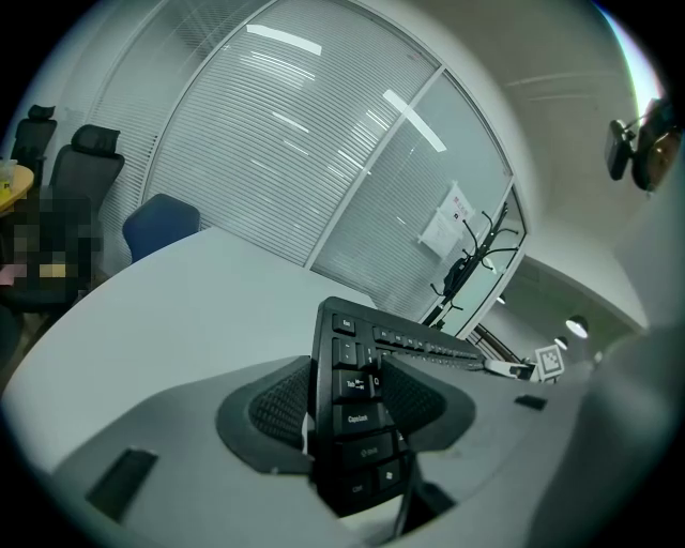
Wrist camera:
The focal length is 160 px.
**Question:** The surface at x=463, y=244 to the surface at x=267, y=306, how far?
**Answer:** 136.6 centimeters

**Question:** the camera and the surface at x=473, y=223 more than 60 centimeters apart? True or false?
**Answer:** true

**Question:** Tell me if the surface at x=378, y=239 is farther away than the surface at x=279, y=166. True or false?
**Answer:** true

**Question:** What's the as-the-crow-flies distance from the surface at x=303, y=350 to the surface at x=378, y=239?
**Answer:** 74.9 centimeters

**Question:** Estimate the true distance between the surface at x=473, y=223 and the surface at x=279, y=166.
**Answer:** 135.6 centimeters

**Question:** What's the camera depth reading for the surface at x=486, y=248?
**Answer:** 78.5 centimeters

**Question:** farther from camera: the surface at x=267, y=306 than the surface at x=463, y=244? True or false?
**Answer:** false

